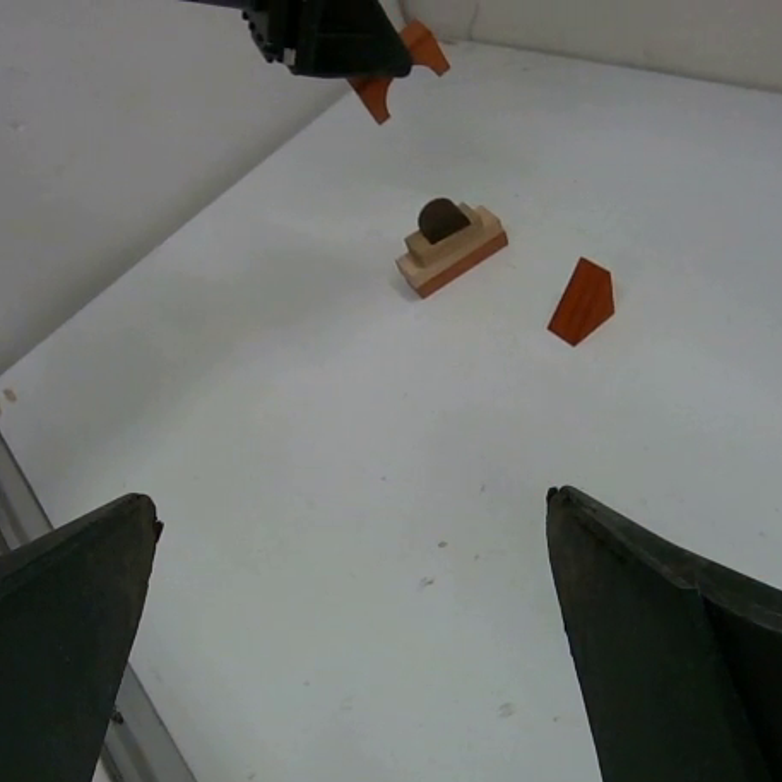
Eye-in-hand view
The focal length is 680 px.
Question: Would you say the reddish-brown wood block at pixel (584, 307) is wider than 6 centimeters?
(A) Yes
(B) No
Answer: (B)

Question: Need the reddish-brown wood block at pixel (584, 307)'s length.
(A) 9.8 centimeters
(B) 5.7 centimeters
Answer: (B)

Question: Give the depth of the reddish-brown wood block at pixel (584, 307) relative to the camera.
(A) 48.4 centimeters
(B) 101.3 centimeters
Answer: (A)

